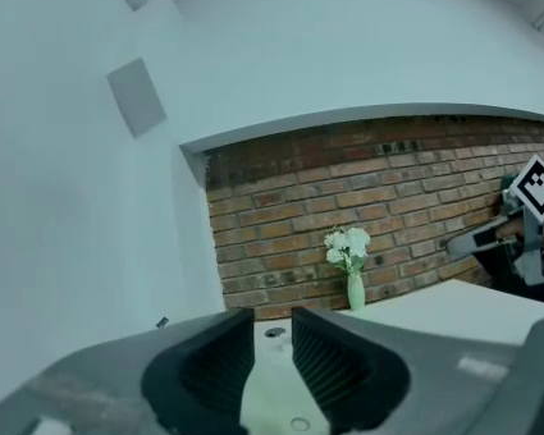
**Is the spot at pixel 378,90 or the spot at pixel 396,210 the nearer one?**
spot at pixel 378,90

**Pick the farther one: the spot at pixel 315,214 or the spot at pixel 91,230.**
spot at pixel 315,214

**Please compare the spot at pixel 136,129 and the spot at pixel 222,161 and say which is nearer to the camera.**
spot at pixel 136,129

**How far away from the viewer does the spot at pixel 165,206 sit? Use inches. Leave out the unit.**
20.2

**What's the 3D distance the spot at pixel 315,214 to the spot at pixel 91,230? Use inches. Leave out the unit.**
26.1

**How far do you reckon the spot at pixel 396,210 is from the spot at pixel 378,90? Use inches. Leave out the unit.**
16.9

